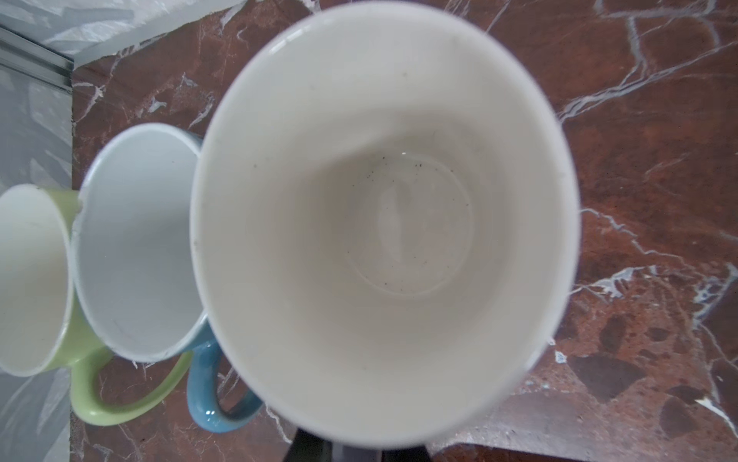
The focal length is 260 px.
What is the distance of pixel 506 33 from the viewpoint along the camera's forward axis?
0.516 feet

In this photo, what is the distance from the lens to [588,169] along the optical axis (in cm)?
14.3

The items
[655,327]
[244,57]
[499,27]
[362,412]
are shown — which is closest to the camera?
[362,412]

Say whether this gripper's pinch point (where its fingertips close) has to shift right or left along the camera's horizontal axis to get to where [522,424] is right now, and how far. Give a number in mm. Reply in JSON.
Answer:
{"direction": "right", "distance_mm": 88}

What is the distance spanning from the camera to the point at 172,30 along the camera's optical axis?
0.246 meters

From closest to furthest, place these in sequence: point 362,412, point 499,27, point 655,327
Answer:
point 362,412, point 655,327, point 499,27

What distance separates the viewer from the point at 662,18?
135mm

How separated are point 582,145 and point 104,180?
0.234m

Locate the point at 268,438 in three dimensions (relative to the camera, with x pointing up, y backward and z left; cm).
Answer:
(-14.9, -19.7, 7.6)

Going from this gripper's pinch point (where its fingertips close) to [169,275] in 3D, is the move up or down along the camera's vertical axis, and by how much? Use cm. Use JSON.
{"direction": "up", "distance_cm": 2.9}

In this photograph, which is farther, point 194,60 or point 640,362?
point 194,60

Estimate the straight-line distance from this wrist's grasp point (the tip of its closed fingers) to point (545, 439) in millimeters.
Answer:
126

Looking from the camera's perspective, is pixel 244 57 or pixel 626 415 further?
pixel 244 57

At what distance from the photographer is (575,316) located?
0.142 meters

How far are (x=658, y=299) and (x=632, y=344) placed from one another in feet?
0.082

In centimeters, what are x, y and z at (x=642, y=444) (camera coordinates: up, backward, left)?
(-10.3, -13.2, -14.1)

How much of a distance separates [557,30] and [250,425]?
326mm

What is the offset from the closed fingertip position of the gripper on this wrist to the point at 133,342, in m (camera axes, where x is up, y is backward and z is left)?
(0.010, -0.005, 0.091)

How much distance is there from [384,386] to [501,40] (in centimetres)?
18.8

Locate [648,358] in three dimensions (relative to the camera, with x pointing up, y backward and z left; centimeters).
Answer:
(-6.2, -13.2, -14.4)

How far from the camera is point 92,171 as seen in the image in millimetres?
106

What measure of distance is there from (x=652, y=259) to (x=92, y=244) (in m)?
0.267

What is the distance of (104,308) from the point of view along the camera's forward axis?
0.107 meters

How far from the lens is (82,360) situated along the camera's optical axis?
0.405 ft

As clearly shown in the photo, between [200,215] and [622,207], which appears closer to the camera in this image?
[200,215]

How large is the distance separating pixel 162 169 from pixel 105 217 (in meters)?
0.030

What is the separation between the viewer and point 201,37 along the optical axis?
0.758 feet
